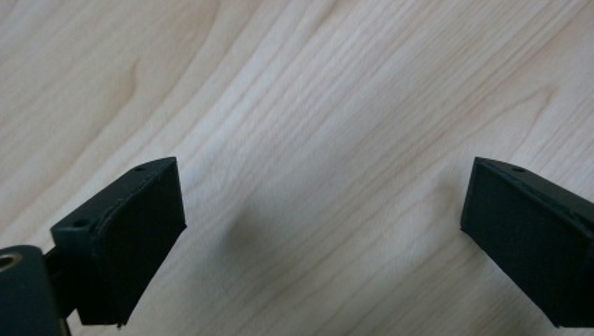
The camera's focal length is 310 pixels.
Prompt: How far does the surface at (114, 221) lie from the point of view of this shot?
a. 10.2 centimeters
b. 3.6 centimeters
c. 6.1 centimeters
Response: c

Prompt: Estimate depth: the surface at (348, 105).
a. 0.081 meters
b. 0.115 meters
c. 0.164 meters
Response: b

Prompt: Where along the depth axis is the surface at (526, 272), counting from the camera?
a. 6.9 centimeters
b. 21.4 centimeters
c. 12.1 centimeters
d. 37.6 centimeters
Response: a

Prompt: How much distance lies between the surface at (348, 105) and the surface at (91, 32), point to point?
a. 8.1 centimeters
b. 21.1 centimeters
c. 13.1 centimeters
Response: c

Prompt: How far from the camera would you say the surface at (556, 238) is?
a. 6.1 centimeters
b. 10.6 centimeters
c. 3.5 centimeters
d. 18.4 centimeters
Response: a

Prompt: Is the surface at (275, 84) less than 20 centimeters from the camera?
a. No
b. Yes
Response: b

